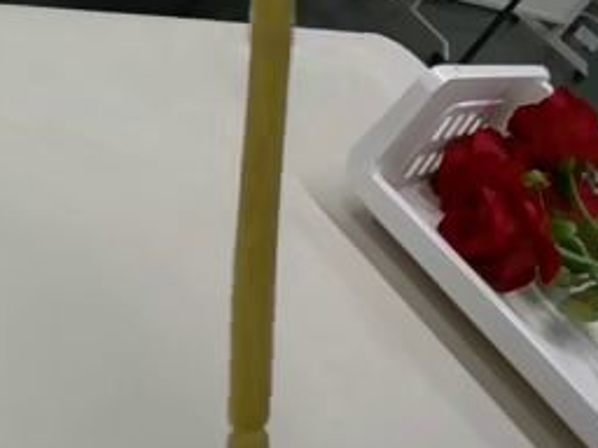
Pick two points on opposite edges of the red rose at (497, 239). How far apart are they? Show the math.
Physical size ≈ 7.7 cm
Opposite edges: (482, 188), (513, 288)
Size in pixels = √((513 - 482)² + (288 - 188)²) = 105 px
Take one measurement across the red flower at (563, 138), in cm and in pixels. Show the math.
Physical size ≈ 6.7 cm
Opposite edges: (530, 163), (597, 115)
Size in pixels = √((597 - 530)² + (163 - 115)²) = 82 px
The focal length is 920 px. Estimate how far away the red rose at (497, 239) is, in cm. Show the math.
Distance = focal length · physical size / size in pixels = 920 · 7.7 / 105 = 67.5 cm
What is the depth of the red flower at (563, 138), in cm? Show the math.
Distance = focal length · physical size / size in pixels = 920 · 6.7 / 82 = 75.2 cm
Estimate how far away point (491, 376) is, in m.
0.605
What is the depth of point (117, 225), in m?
0.506
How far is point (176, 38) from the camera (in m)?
0.744
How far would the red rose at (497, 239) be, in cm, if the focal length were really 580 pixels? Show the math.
Distance = focal length · physical size / size in pixels = 580 · 7.7 / 105 = 42.5 cm
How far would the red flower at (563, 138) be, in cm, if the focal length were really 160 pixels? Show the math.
Distance = focal length · physical size / size in pixels = 160 · 6.7 / 82 = 13.1 cm
